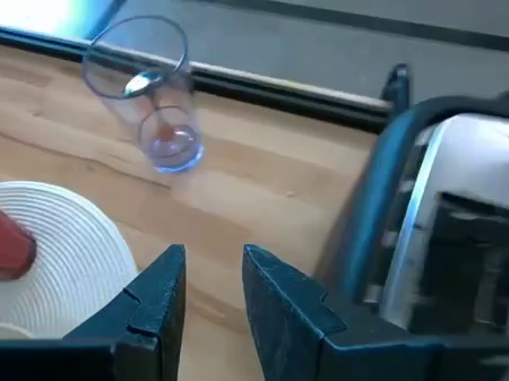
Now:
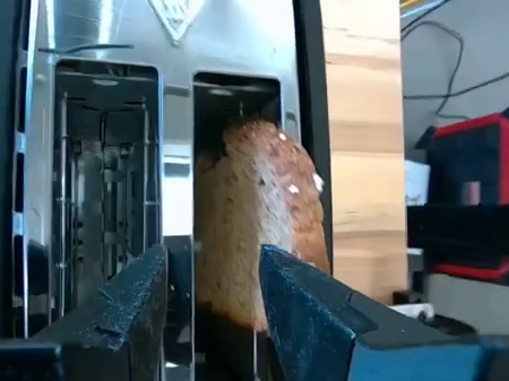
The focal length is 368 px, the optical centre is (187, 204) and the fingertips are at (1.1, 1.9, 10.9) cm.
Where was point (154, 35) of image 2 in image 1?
out of view
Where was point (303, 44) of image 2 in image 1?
out of view
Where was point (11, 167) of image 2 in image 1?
[374, 255]
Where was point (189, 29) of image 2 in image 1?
out of view
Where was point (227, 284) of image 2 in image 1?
out of view
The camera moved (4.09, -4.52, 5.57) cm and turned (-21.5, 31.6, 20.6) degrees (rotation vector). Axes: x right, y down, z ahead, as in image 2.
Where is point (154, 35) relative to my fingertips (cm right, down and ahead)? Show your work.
In image 1: out of view, so can't triangulate
Depth by eye ≈ 12.3 cm
Right of the camera = (x - centre x) · depth / focal length = (154 - 187) · 12.3 / 368 = -1.1 cm
Down from the camera = (y - centre y) · depth / focal length = (35 - 204) · 12.3 / 368 = -5.6 cm
Offset = (right, down, depth) - fingertips = (-1.1, -5.6, 12.3) - (1.1, 1.9, 10.9) = (-2.2, -7.5, 1.4) cm
Is that point where the fingertips would close? no
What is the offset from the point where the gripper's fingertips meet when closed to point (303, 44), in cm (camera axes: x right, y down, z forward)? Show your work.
In image 1: out of view, so can't triangulate
Depth by eye ≈ 14.5 cm
Right of the camera = (x - centre x) · depth / focal length = (303 - 187) · 14.5 / 368 = 4.6 cm
Down from the camera = (y - centre y) · depth / focal length = (44 - 204) · 14.5 / 368 = -6.3 cm
Offset = (right, down, depth) - fingertips = (4.6, -6.3, 14.5) - (1.1, 1.9, 10.9) = (3.5, -8.2, 3.6) cm
Is that point where the fingertips would close? no
